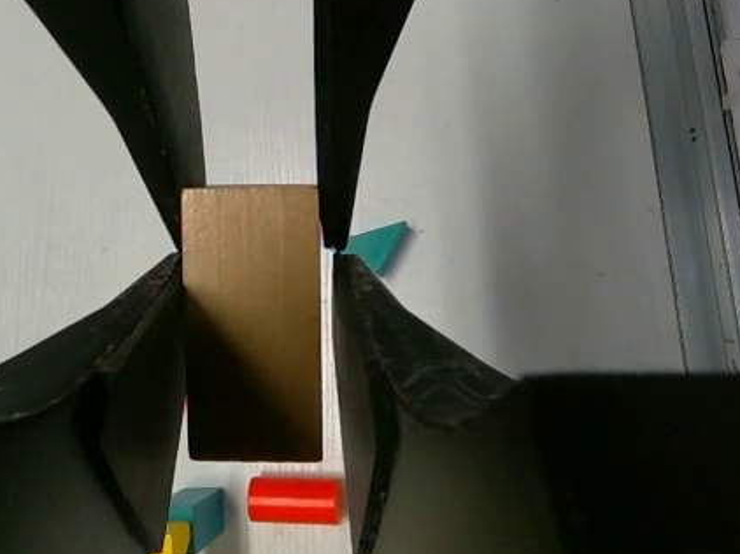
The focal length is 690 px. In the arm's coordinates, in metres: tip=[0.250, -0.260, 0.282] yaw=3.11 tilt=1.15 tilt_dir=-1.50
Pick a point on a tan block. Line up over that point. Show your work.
Tan block: at (251, 325)
Spot straight below the gripper: (261, 267)
Error right in the picture ≈ 0.005 m
Error up in the picture ≈ -0.014 m
Picture right, in the arm's axes = (cos(yaw), sin(yaw)) = (cos(3.11), sin(3.11)) = (-1.000, 0.032)
Picture up, in the arm's axes = (-sin(yaw), cos(yaw)) = (-0.032, -1.000)
Move = error right × picture right + error up × picture up = 0.005 × (-1.000, 0.032) + (-0.014) × (-0.032, -1.000) = (-0.005, 0.014) m
Target = tip + move = (0.250, -0.260) + (-0.005, 0.014) = (0.245, -0.246) m
Distance to move = √((-0.005)² + 0.014²) = 0.015 m
Lined up before moving (within 0.02 m)? 0.015 < 0.02, so yes
